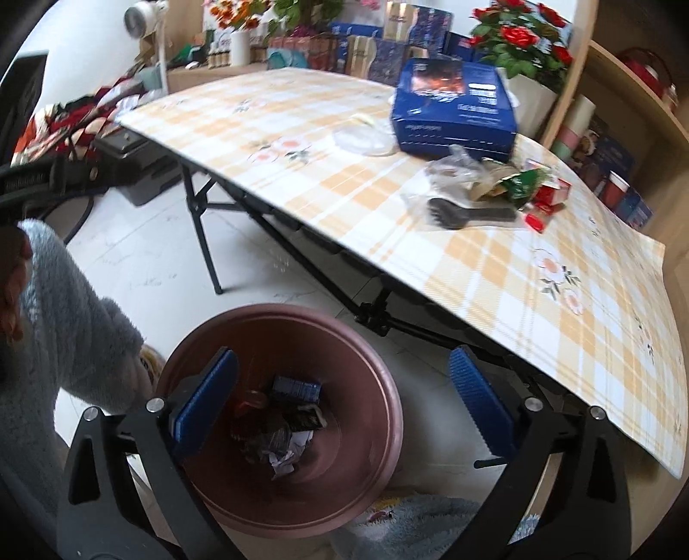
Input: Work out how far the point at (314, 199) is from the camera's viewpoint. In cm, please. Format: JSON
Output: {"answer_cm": 18.2}
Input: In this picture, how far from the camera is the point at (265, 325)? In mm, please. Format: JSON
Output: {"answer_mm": 308}
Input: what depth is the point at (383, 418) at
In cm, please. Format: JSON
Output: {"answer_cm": 25.2}
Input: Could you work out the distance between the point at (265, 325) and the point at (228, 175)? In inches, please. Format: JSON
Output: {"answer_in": 7.2}
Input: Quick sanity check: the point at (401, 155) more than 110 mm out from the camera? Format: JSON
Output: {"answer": true}
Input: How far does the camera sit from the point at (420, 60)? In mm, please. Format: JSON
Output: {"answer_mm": 247}
